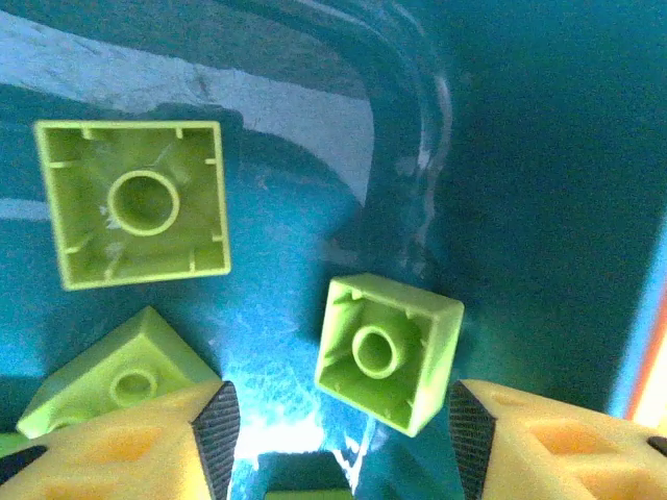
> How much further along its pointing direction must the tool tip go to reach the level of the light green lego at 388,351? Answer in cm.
Still 2.0 centimeters.
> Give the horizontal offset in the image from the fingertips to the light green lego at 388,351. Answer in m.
0.012 meters right.
